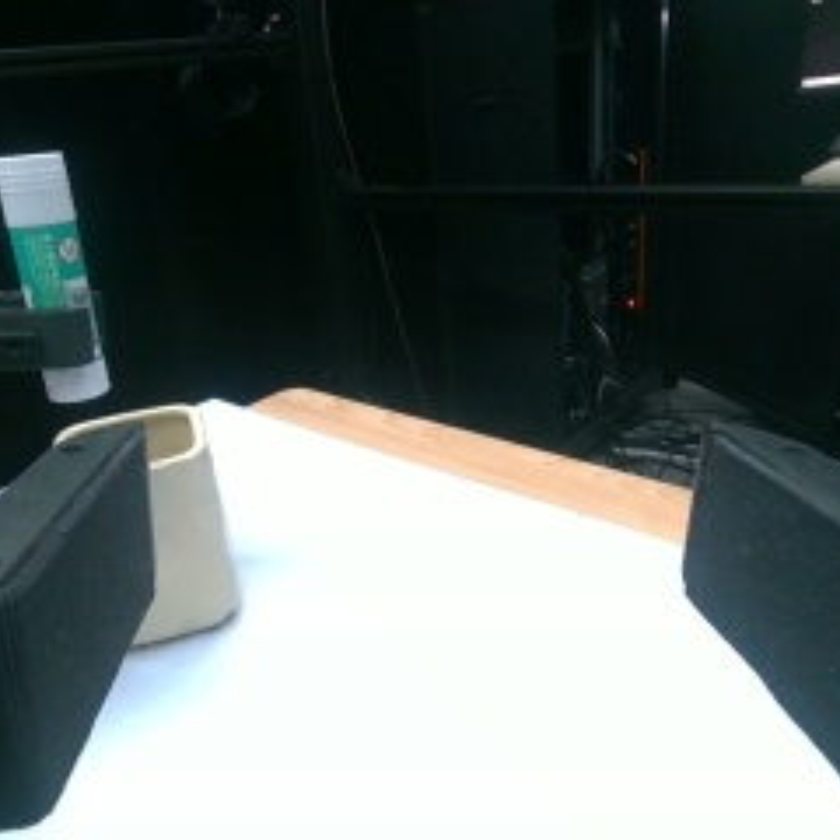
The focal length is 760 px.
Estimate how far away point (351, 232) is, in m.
1.51
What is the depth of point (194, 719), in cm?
35.9
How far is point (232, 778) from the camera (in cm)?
32.6
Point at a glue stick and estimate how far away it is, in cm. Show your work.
Pixel: (33, 183)
Edge pixels: (21, 283), (86, 269)
Size in the image = √((86 - 21)² + (283 - 269)²) = 66 px
Real size ≈ 2.5 cm
Depth = focal length · real size / size in the image = 760 · 2.5 / 66 = 28.8 cm
